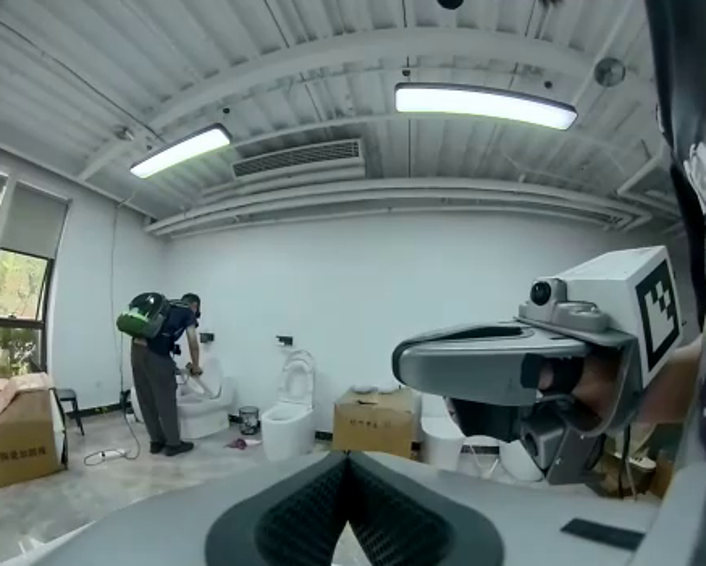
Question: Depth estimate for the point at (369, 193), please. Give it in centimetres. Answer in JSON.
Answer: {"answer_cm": 239}

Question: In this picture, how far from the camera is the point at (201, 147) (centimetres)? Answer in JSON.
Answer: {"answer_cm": 175}

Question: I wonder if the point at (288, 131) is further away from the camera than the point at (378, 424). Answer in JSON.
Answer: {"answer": true}

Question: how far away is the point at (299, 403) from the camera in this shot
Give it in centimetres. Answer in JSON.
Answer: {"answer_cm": 216}

